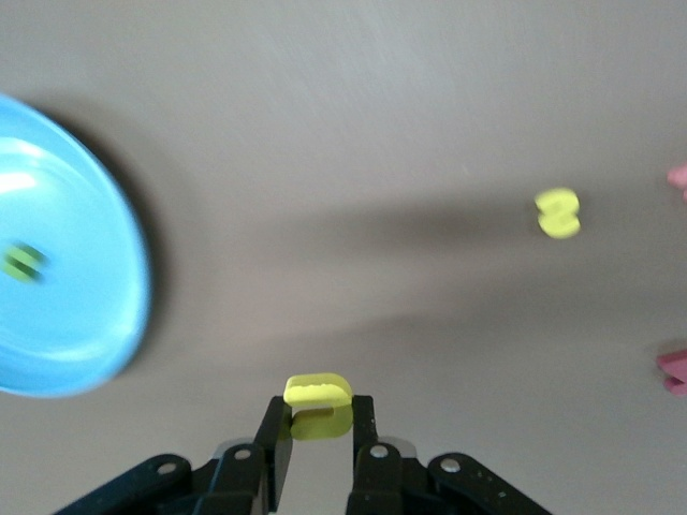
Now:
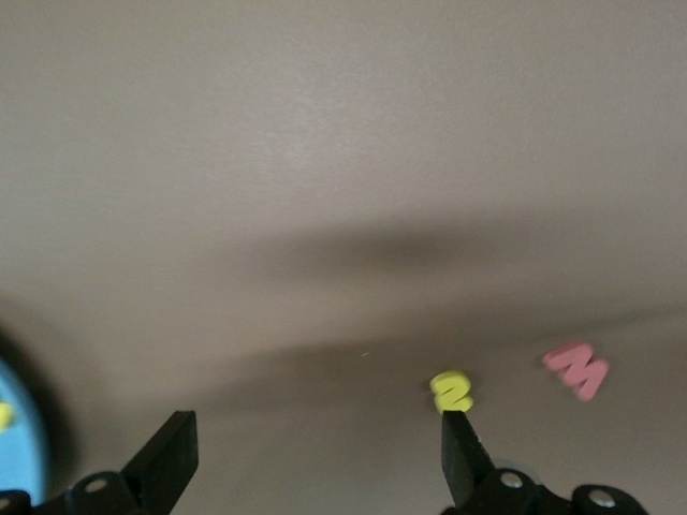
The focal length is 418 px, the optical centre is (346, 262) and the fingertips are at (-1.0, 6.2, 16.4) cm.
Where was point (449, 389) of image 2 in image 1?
[555, 208]
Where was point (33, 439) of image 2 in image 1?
[139, 255]
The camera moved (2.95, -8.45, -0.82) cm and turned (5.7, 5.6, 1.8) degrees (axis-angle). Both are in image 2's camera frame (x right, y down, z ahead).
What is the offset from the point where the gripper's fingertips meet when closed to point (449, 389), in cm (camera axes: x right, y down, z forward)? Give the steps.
Match in image 1: (555, 208)
Lens distortion: small
Corrected for the turn = (555, 208) rotated by (-5.7, -5.6, -1.8) degrees = (504, 246)
Parallax in y = 246 - 389 = -143 px
Pixels from centre = 246 - 262 = -16 px
Depth = (focal length * move down - pixels from centre * move ahead) / parallax = (418 * (-8.45) - (-16) * (-0.82)) / (-143) = (-3532.1 - 13.12) / (-143) = -3545.22 / (-143) = 24.8 cm
Right of the camera = (x - centre x) * depth / focal length = (449 - 346) * 24.8 / 418 = 6.1 cm
Down from the camera = (y - centre y) * depth / focal length = (389 - 262) * 24.8 / 418 = 7.5 cm
Offset = (right, down, depth) - fingertips = (6.1, 7.5, 24.8) - (-1.0, 6.2, 16.4) = (7.1, 1.3, 8.4) cm
Between the fingers? no
